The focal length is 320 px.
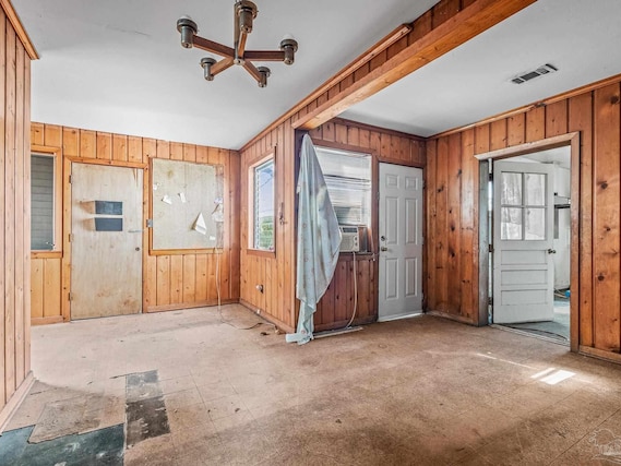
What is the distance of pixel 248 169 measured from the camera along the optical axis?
495 centimetres

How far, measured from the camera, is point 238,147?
16.8ft

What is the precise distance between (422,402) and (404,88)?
2.65 m

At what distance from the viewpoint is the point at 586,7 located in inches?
77.1

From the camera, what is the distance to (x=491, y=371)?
8.77ft

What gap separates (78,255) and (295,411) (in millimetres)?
3718

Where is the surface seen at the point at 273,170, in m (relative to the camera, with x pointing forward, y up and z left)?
(4.21, 0.82, 0.49)

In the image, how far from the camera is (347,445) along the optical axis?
5.57 feet

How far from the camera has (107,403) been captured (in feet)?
6.89

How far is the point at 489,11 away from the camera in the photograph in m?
1.68

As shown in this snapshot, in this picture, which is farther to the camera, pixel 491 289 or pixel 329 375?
pixel 491 289

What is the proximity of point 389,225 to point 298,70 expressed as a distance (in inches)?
92.8

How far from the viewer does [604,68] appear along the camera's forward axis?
8.91 feet

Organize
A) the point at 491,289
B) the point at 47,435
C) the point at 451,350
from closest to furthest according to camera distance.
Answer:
the point at 47,435, the point at 451,350, the point at 491,289

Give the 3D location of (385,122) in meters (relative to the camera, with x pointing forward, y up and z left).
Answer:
(4.03, 1.38, -0.93)

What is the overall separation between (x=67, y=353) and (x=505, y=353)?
4.16 m

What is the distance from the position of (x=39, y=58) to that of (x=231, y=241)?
3269mm

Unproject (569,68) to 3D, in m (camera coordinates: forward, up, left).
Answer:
(2.71, 1.36, -2.13)

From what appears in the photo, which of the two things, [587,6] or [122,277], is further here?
[122,277]

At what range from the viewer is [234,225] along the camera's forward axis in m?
5.22

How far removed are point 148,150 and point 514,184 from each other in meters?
5.01

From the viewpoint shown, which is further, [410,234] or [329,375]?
[410,234]

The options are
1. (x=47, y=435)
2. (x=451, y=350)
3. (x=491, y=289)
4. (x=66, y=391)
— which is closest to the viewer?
(x=47, y=435)
